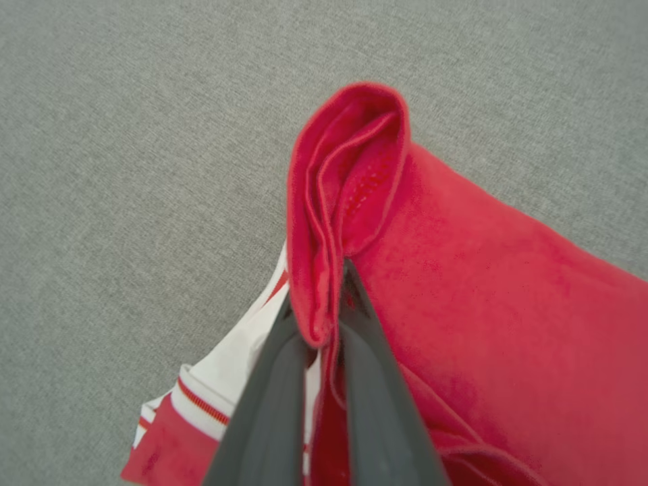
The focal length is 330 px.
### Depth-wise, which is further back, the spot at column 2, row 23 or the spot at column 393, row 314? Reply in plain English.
The spot at column 2, row 23 is further away.

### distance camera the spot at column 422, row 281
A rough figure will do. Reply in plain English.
That's 0.14 m.

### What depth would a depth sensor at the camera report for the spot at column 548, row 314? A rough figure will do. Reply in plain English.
I'd say 0.13 m.

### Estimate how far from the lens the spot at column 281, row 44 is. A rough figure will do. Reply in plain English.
Depth: 0.19 m.

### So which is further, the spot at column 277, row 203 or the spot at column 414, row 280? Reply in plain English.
I think the spot at column 277, row 203.

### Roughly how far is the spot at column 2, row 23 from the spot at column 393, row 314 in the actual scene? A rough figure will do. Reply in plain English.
About 0.33 m apart.

